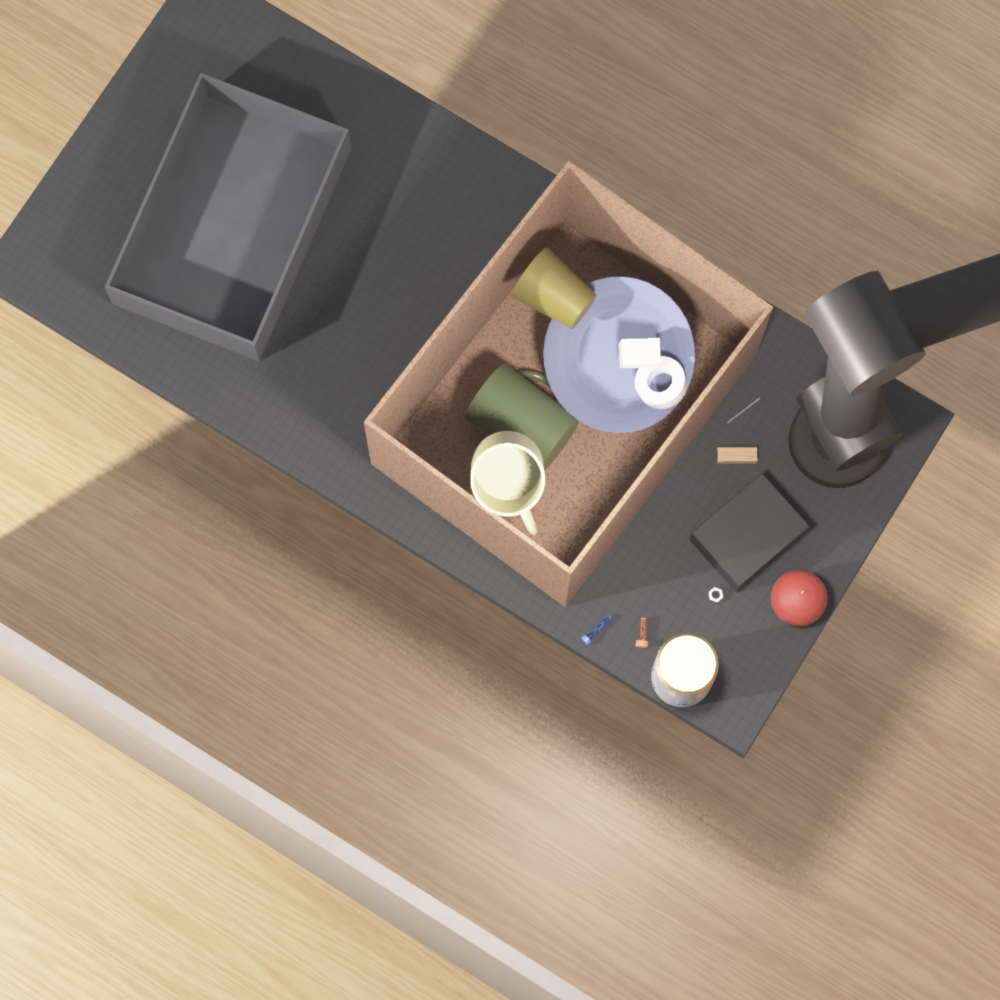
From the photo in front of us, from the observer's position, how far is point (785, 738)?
13.649 feet

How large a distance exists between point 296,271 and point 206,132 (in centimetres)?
22.1

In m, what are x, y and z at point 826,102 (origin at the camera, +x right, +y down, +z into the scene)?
(0.492, -0.599, 4.364)

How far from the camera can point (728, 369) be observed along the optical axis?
3417 mm

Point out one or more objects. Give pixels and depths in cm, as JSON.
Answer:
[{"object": "plate", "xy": [596, 355], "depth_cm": 353.3}]

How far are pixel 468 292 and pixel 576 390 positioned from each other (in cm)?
21.5

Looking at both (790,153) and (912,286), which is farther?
(790,153)

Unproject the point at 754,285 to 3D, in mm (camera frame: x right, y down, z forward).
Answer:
(378, -319, 4303)

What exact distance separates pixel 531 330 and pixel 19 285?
0.645 metres

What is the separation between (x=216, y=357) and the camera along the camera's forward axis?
11.861 ft

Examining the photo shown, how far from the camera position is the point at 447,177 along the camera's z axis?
366.6cm

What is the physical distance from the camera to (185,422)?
425.5 centimetres

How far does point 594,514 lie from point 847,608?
75.2 centimetres

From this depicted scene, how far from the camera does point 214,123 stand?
367.7 cm

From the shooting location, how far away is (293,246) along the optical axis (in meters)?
3.643

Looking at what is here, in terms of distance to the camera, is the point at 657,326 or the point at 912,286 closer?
the point at 912,286

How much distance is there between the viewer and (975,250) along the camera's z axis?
4316 mm

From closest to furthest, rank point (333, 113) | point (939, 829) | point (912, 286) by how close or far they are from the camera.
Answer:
1. point (912, 286)
2. point (333, 113)
3. point (939, 829)
